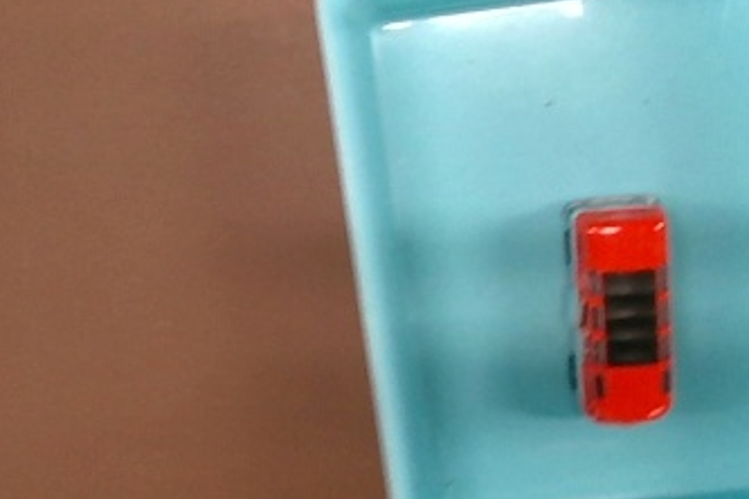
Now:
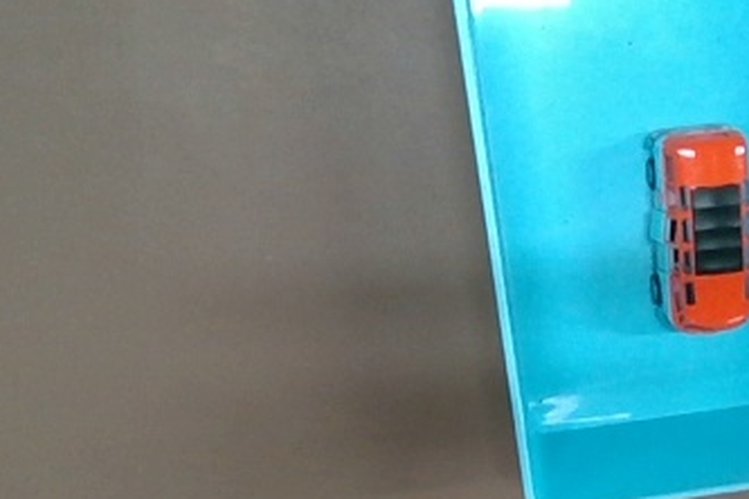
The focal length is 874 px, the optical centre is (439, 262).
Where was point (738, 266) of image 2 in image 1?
[653, 358]
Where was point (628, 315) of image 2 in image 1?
[538, 399]
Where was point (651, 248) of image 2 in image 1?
[567, 327]
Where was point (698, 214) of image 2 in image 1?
[610, 301]
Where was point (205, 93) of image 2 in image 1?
[87, 146]
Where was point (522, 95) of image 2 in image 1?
[430, 157]
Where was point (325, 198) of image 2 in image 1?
[215, 262]
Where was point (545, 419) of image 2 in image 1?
out of view
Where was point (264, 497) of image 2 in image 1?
out of view
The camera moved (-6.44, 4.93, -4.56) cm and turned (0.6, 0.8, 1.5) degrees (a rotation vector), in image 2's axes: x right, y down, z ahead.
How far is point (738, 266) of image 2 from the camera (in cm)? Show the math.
In image 1: (653, 358)
Lens distortion: small
Corrected for the turn = (653, 358) rotated by (-0.6, -0.8, -1.5) degrees = (643, 361)
Shift in x = 643 - 738 = -95 px
Pixels from centre = 643 - 439 = 204 px
Depth = (focal length * move right - pixels from centre * move ahead) / shift = (874 * (-6.44) - 204 * (-4.56)) / (-95) = (-5628.56 - (-930.24)) / (-95) = -4698.32 / (-95) = 49.5 cm
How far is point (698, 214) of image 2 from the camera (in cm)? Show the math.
In image 1: (610, 301)
Lens distortion: small
Corrected for the turn = (610, 301) rotated by (-0.6, -0.8, -1.5) degrees = (599, 306)
Shift in x = 599 - 698 = -99 px
Pixels from centre = 599 - 439 = 160 px
Depth = (focal length * move right - pixels from centre * move ahead) / shift = (874 * (-6.44) - 160 * (-4.56)) / (-99) = (-5628.56 - (-729.6)) / (-99) = -4898.96 / (-99) = 49.5 cm
